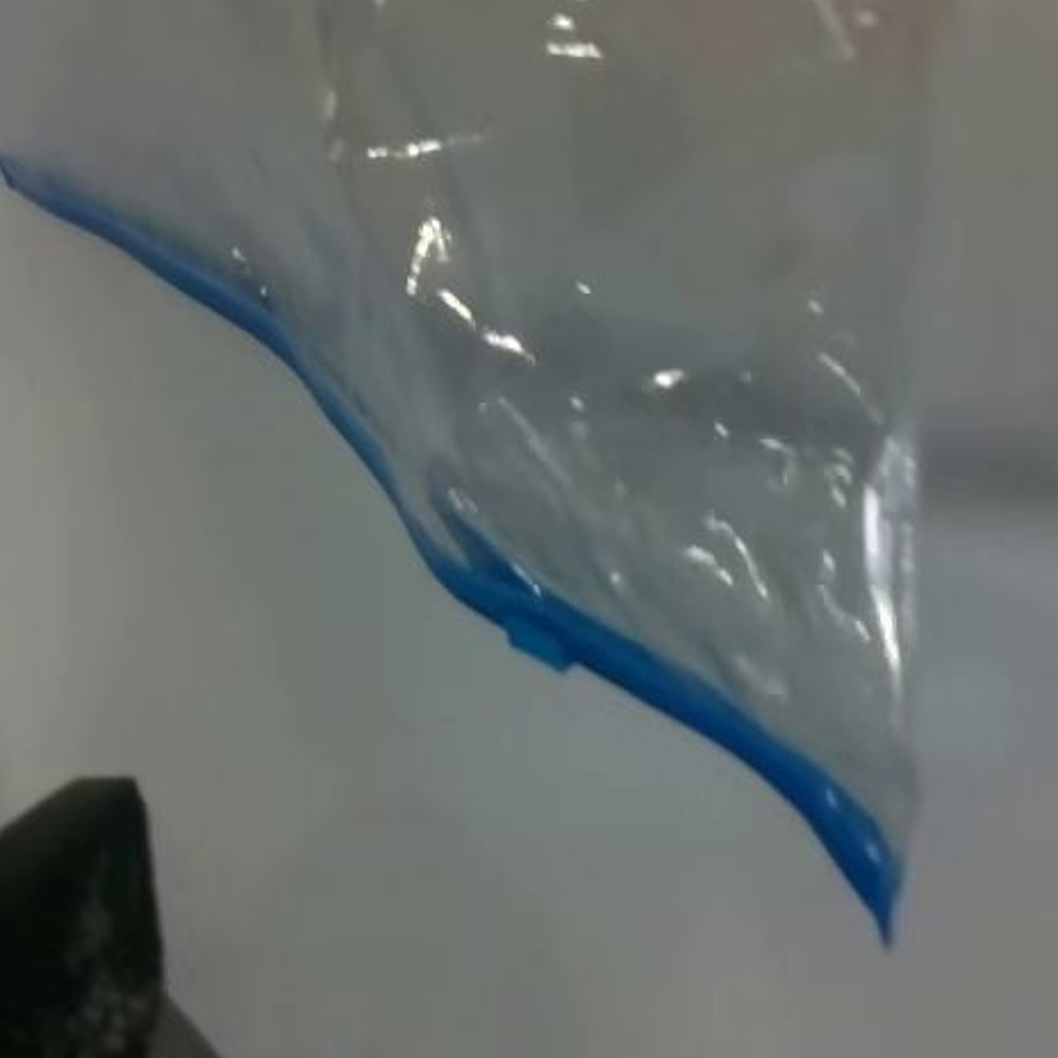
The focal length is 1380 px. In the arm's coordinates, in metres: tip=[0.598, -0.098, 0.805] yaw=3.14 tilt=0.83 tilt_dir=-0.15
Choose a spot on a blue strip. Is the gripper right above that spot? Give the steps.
Blue strip: pixel (836, 817)
Where the gripper would land: (1050, 653)
Offset right in the image ≈ -0.031 m
Offset up in the image ≈ -0.036 m
Image right, in the arm's axes = (cos(yaw), sin(yaw)) = (cos(3.14), sin(3.14)) = (-1.000, 0.002)
Image up, in the arm's axes = (-sin(yaw), cos(yaw)) = (-0.002, -1.000)
Move = offset right × image right + offset up × image up = -0.031 × (-1.000, 0.002) + (-0.036) × (-0.002, -1.000) = (0.031, 0.036) m
Goal = tip + move = (0.598, -0.098) + (0.031, 0.036) = (0.629, -0.062) m
Length of the move = √(0.031² + 0.036²) = 0.048 m
Lined up (within 0.02 m)? 0.048 ≥ 0.02, so no
